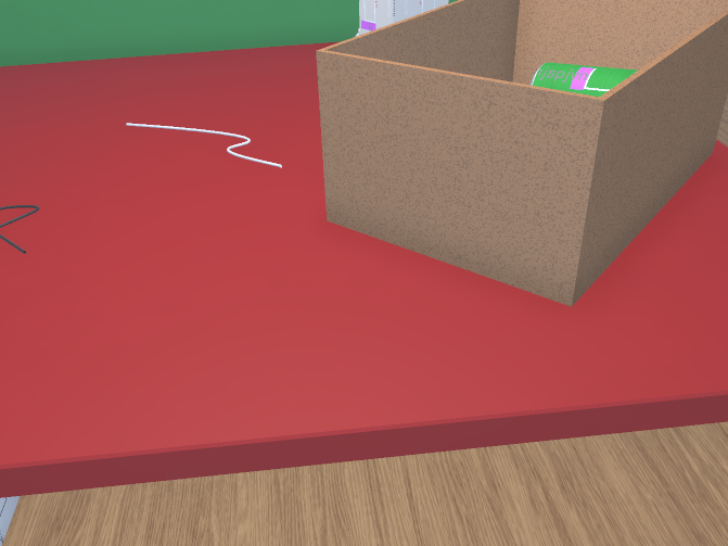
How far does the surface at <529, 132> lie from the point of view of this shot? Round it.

roughly 52 cm

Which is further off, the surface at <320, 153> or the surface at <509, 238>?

the surface at <320, 153>

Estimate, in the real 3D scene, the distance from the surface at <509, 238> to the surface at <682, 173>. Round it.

roughly 27 cm

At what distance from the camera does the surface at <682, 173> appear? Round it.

roughly 73 cm

